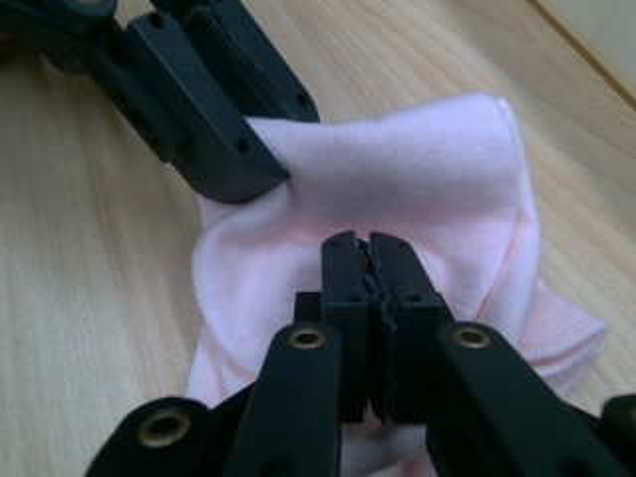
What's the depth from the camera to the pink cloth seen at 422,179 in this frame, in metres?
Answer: About 0.086 m.
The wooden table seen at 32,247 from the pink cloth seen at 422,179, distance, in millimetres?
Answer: About 110 mm.
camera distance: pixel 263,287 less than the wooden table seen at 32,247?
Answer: Yes.
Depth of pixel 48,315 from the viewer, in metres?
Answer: About 0.114 m.
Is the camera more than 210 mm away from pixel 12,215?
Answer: No.
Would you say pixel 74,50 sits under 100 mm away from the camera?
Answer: Yes.
